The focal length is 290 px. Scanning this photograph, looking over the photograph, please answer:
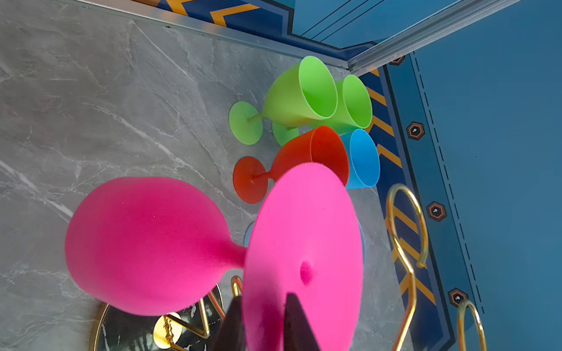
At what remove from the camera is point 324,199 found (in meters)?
0.12

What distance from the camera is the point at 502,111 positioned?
0.65 m

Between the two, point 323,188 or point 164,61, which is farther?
point 164,61

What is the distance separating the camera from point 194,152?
0.43 meters

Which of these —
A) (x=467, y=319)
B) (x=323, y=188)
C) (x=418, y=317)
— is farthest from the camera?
(x=418, y=317)

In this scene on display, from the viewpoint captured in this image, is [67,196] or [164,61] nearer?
[67,196]

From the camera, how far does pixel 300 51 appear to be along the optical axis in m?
0.67

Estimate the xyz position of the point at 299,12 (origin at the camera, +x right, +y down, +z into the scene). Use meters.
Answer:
(0.035, -0.304, 0.557)

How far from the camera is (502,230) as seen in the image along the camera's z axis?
686 mm

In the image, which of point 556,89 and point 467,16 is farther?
point 467,16

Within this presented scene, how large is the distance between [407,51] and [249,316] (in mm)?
828

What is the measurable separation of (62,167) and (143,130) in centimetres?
10.1

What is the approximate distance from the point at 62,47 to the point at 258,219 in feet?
1.26

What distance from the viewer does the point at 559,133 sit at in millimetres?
599

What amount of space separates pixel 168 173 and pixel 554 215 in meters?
0.74

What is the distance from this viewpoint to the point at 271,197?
0.09 metres

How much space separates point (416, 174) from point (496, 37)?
0.34m

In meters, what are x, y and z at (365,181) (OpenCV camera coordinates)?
(0.130, 0.006, 0.467)

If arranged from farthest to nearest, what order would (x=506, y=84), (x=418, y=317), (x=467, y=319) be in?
(x=418, y=317) > (x=467, y=319) > (x=506, y=84)

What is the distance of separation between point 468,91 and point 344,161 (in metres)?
0.47

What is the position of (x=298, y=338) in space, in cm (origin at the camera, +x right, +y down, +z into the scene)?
(0.4, 3.7, 7.7)

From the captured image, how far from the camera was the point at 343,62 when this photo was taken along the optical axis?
0.82m

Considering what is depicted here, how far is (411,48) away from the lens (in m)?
0.75
